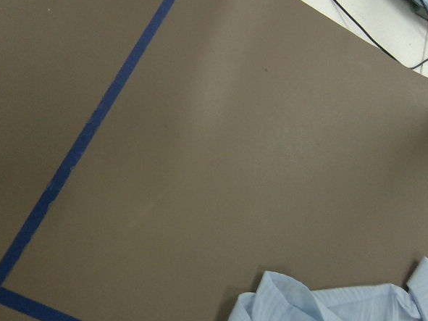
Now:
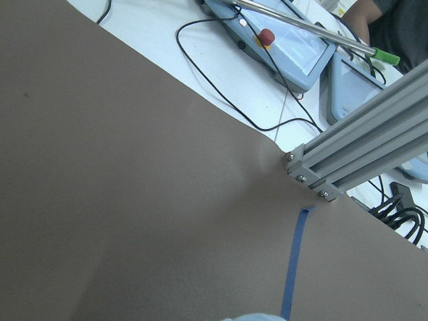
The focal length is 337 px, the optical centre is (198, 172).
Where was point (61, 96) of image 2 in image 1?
[287, 67]
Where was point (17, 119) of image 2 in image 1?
[266, 90]
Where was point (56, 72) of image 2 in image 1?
[280, 47]
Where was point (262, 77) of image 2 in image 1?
[404, 12]
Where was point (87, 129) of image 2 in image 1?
[309, 93]
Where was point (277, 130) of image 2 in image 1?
[421, 66]
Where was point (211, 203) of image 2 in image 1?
[401, 146]
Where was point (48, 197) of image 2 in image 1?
[297, 148]
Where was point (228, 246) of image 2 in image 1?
[417, 180]
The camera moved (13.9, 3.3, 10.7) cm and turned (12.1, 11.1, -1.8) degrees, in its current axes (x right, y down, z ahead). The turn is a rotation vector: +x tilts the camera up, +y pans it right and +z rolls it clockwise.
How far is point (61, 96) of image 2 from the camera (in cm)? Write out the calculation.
In image 1: (287, 67)
Lens distortion: small
Corrected for the turn = (287, 67) rotated by (-12.1, -11.1, 1.8) degrees = (219, 145)
Parallax in x = 219 − 61 = 158 px
Pixels from centre = 219 − 198 = 21 px
Depth = (focal length × move right − pixels from centre × move ahead) ÷ parallax = (337 × 13.9 − 21 × 10.7) ÷ 158 = (4684.3 − 224.7) ÷ 158 = 4459.6 ÷ 158 = 28.2 cm
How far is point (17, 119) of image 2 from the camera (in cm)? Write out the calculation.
In image 1: (266, 90)
Lens distortion: small
Corrected for the turn = (266, 90) rotated by (-12.1, -11.1, 1.8) degrees = (200, 165)
Parallax in x = 200 − 17 = 183 px
Pixels from centre = 200 − 198 = 2 px
Depth = (focal length × move right − pixels from centre × move ahead) ÷ parallax = (337 × 13.9 − 2 × 10.7) ÷ 183 = (4684.3 − 21.4) ÷ 183 = 4662.9 ÷ 183 = 25.5 cm
